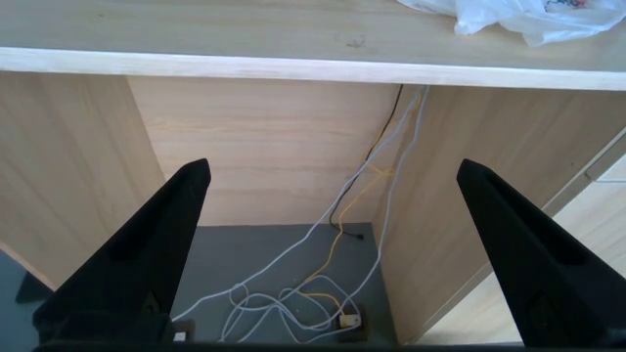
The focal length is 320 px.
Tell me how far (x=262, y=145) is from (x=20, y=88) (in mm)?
575

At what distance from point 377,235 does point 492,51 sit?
1032 mm

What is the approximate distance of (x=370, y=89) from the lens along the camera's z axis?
0.865 m

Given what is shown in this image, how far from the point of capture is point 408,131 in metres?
0.935

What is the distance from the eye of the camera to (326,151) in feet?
3.310

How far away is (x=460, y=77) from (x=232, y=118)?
73.7cm

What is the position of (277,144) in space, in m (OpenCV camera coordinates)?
(-0.118, -0.111, 0.973)

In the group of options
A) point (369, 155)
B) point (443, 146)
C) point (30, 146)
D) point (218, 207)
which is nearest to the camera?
point (30, 146)

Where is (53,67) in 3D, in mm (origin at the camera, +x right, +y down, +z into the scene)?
(-177, -77, 218)

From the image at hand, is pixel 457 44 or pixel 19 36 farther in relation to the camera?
pixel 457 44

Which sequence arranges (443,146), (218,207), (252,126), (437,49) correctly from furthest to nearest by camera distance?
(218,207), (252,126), (443,146), (437,49)

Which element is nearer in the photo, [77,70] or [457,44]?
[77,70]

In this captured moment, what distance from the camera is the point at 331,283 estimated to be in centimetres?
116.2

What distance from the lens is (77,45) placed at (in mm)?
219

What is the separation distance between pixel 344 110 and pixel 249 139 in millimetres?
285

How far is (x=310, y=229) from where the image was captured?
128.7 cm

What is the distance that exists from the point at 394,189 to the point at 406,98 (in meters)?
0.316

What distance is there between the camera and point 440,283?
0.801 meters

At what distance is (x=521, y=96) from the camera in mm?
547

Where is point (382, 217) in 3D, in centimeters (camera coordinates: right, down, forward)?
(23.7, 12.9, 118.7)

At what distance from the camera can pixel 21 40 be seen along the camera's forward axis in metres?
0.218

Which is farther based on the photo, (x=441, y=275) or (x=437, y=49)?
(x=441, y=275)

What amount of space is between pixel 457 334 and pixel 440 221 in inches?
13.39
